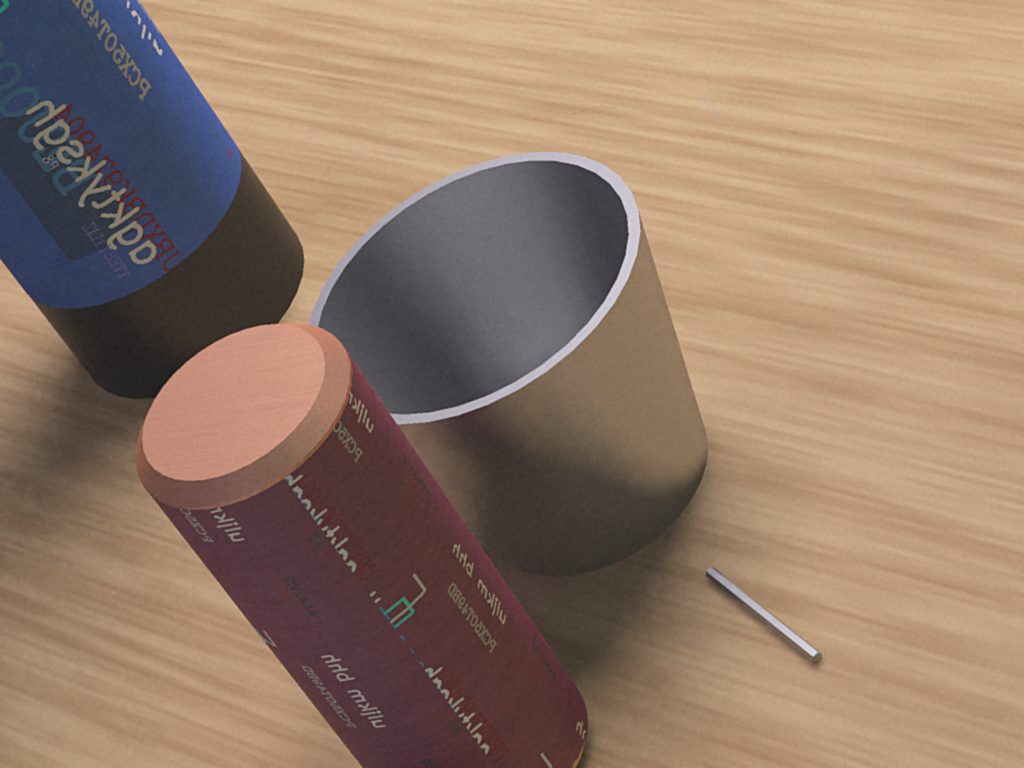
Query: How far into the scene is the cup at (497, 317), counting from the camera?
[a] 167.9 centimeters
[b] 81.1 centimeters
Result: b
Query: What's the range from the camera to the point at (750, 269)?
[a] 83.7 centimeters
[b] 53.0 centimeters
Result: a
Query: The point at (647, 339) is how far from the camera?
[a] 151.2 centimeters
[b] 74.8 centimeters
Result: b
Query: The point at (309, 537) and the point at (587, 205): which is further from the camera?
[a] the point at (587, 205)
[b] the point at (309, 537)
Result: a
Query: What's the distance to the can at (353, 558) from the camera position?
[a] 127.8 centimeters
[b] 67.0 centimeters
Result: b
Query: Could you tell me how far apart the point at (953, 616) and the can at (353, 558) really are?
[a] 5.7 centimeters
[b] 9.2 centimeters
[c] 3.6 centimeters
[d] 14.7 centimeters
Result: d
